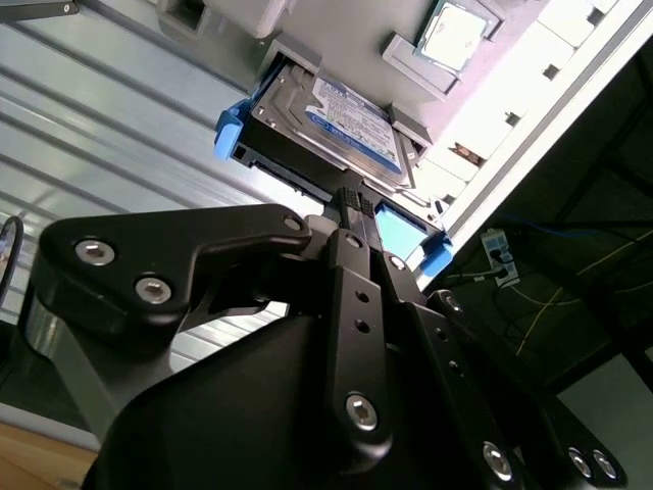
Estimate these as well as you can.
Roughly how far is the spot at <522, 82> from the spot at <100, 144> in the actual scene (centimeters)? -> 34.0 cm
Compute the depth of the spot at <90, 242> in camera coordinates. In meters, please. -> 0.074 m
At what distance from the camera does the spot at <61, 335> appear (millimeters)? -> 71 mm
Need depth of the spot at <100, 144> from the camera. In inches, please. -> 13.3 in
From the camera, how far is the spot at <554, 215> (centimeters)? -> 120.9 cm
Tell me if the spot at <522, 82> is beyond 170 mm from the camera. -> yes
